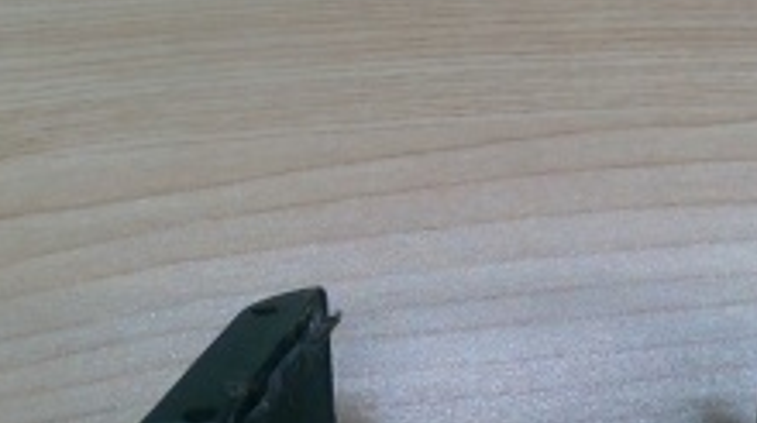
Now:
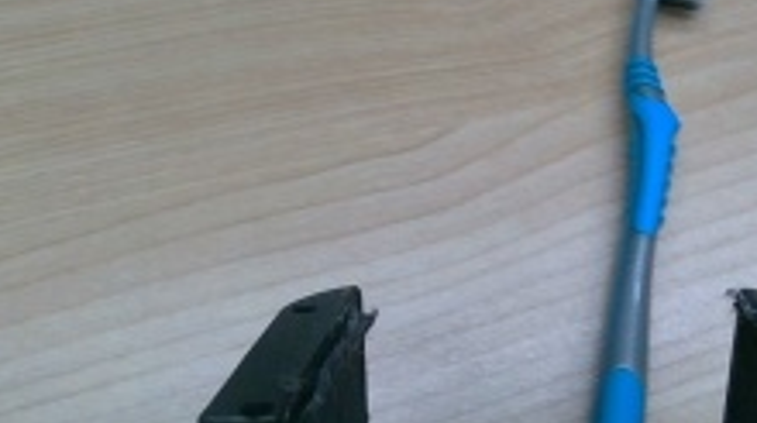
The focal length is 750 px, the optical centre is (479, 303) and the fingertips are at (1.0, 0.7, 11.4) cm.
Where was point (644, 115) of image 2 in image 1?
out of view
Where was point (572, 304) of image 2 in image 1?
out of view
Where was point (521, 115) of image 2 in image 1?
out of view
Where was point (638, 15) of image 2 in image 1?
out of view
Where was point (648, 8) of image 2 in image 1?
out of view
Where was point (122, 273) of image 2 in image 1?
[491, 199]
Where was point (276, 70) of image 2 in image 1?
[667, 3]
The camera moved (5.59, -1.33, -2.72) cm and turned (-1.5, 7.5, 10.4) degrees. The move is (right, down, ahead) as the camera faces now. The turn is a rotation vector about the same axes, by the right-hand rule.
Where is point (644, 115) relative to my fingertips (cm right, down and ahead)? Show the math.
Match in image 1: out of view, so can't triangulate
Depth ~ 16.6 cm
Right of the camera = (x - centre x) * depth / focal length = (644 - 479) * 16.6 / 750 = 3.7 cm
Down from the camera = (y - centre y) * depth / focal length = (115 - 303) * 16.6 / 750 = -4.2 cm
From the fingertips = (right, down, depth) - fingertips = (3.7, -4.2, 16.6) - (1.0, 0.7, 11.4) = (2.7, -4.9, 5.2) cm
Between the fingers? no
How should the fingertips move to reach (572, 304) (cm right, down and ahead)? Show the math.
Match in image 1: out of view, so can't triangulate
Depth ~ 15.3 cm
Right of the camera = (x - centre x) * depth / focal length = (572 - 479) * 15.3 / 750 = 1.9 cm
Down from the camera = (y - centre y) * depth / focal length = (304 - 303) * 15.3 / 750 = 0.0 cm
From the fingertips = (right, down, depth) - fingertips = (1.9, 0.0, 15.3) - (1.0, 0.7, 11.4) = (0.9, -0.7, 3.9) cm
Between the fingers? no
